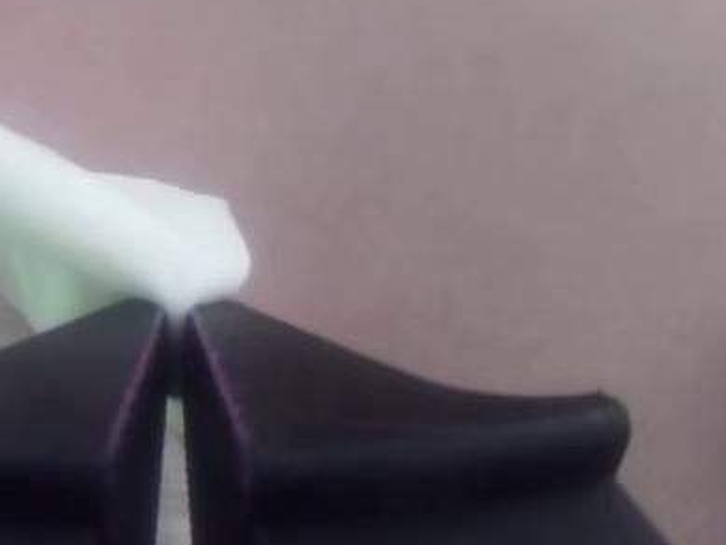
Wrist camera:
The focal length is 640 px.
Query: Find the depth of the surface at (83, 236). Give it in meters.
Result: The distance from the camera to the surface at (83, 236) comes out to 0.108 metres.
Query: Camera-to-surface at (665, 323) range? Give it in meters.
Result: The surface at (665, 323) sits 0.183 metres from the camera.
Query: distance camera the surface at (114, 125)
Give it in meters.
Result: The surface at (114, 125) is at a depth of 0.163 metres.
